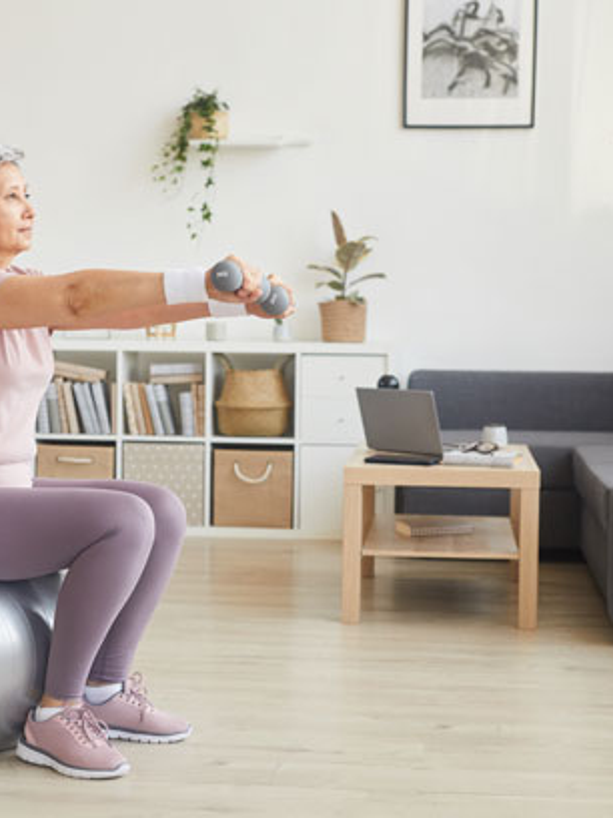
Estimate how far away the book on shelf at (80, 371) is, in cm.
544.5
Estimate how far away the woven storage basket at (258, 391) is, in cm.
533.2
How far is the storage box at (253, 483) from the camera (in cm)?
534.4
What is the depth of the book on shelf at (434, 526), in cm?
416.4
